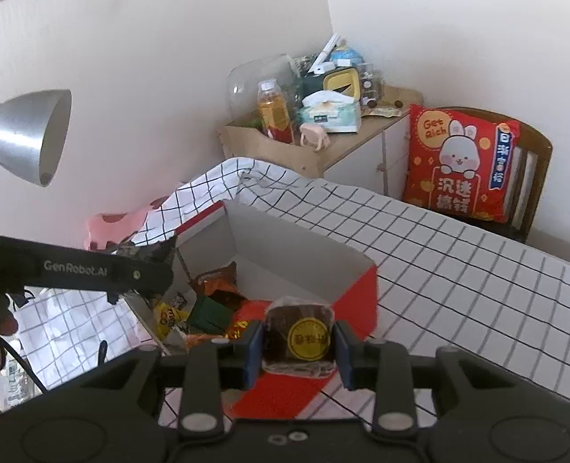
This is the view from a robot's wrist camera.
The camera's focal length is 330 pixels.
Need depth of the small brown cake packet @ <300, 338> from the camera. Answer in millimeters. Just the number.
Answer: 118
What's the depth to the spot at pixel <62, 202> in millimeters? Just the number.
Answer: 639
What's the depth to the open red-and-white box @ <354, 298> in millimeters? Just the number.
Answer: 325
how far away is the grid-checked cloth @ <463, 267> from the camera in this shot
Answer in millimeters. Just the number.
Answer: 440
